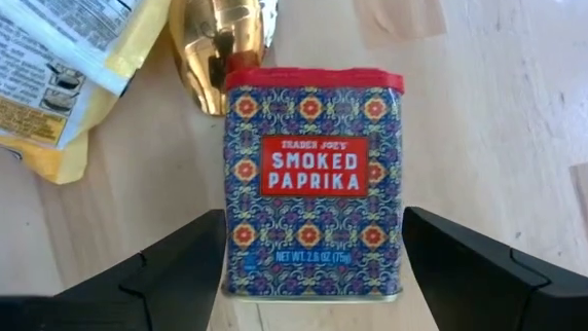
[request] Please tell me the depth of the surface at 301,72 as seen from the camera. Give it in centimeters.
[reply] 11.4 centimeters
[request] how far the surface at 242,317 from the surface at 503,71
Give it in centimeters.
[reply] 17.4 centimeters
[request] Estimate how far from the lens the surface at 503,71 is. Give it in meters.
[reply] 0.167 meters
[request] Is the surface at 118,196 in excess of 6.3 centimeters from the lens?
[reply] yes
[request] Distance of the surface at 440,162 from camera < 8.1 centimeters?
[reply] no
